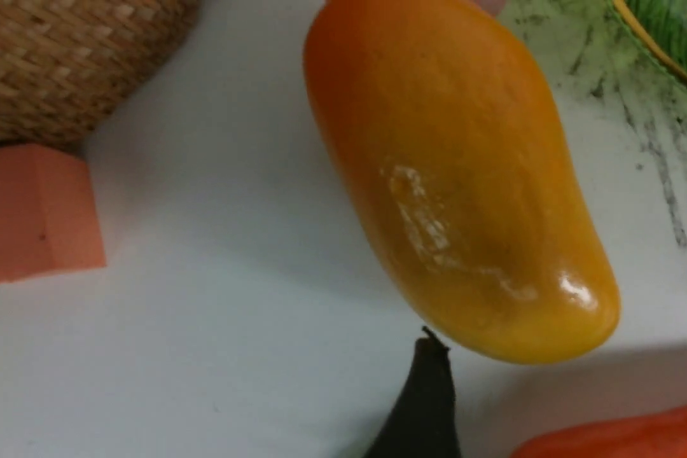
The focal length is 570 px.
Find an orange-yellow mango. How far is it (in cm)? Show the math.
Pixel: (453, 184)
Opposite edges: (357, 214), (564, 136)
Size in the image = √((564 - 357)² + (214 - 136)²) = 221 px
Physical size ≈ 5.9 cm
Depth = focal length × physical size / size in the image = 570 × 5.9 / 221 = 15.2 cm
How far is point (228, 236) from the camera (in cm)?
19.1
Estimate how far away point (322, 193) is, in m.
0.197
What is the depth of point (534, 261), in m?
0.143
